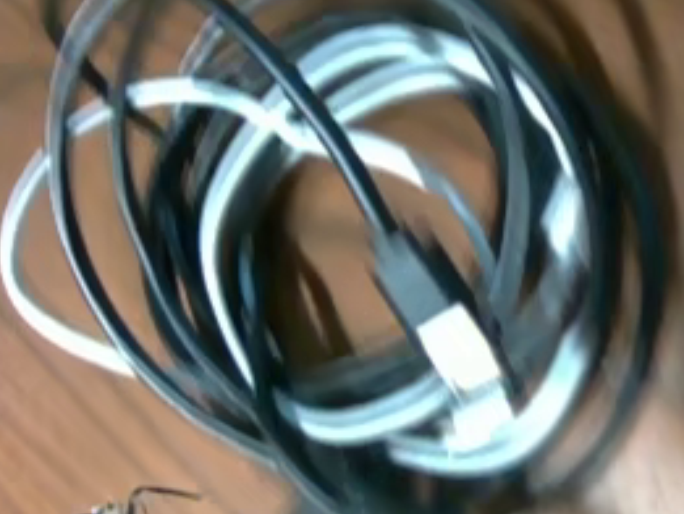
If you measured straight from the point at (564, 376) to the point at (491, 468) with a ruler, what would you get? Looks like 0.026 m.
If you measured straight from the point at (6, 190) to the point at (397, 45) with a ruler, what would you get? Looks like 0.161 m.
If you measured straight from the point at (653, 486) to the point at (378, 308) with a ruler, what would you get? Looks like 0.079 m.
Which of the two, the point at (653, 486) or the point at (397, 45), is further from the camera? The more distant is the point at (397, 45).
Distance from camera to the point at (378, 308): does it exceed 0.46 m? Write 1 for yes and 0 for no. 0
